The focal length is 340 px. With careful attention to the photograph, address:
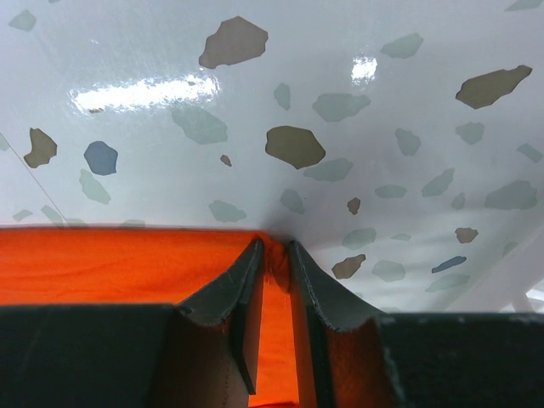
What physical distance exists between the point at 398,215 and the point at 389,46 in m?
0.07

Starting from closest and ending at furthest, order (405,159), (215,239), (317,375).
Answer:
(317,375) < (405,159) < (215,239)

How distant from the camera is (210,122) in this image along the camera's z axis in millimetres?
111

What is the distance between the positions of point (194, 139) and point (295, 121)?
0.116 feet

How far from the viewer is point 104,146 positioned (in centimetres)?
11.9

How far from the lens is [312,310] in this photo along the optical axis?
0.07 meters

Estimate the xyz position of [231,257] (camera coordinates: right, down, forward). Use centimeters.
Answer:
(-2.1, 2.2, 15.0)

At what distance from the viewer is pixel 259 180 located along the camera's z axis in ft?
0.41

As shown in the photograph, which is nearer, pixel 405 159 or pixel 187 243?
pixel 405 159

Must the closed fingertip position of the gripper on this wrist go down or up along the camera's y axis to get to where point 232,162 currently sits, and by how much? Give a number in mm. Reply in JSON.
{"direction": "up", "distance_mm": 35}

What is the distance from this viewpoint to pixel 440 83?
99mm

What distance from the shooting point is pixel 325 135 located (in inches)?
4.42

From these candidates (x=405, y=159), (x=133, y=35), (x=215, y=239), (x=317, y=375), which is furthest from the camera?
(x=215, y=239)

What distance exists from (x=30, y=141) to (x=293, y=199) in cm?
9.8

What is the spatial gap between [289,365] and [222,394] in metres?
0.18

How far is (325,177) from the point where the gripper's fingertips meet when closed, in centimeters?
4.3

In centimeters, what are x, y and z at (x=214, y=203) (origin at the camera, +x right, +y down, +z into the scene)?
(-2.6, -0.2, 13.5)

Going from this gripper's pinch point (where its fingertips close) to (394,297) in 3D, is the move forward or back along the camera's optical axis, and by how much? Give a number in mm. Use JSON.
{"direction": "forward", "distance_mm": 25}

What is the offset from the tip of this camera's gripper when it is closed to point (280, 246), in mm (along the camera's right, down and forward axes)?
(2, -1, -1)

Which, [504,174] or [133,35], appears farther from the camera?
[504,174]

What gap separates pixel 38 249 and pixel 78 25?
0.345 feet

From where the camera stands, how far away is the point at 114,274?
0.530 feet

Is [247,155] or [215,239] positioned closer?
[247,155]

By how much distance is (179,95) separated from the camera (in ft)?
0.34

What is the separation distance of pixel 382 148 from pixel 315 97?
0.03 m

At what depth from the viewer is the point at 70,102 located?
10.8 cm

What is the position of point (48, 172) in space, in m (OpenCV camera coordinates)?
(-0.089, -0.014, 0.127)
